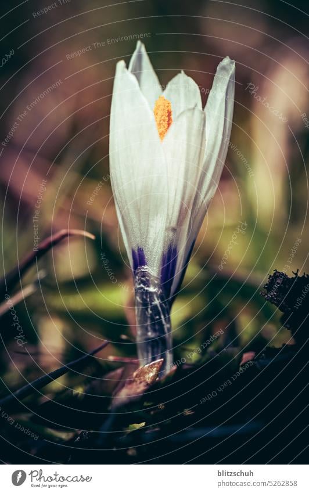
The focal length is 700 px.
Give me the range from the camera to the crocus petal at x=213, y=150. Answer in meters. 0.144 m.
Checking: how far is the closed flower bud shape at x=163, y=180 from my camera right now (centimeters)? 14.2 cm.
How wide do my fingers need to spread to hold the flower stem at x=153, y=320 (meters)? 0.007 m.
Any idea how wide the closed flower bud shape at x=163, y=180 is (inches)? 0.9 in.
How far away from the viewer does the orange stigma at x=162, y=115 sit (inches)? 5.8 in.
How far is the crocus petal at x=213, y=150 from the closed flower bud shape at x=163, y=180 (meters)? 0.012 m.
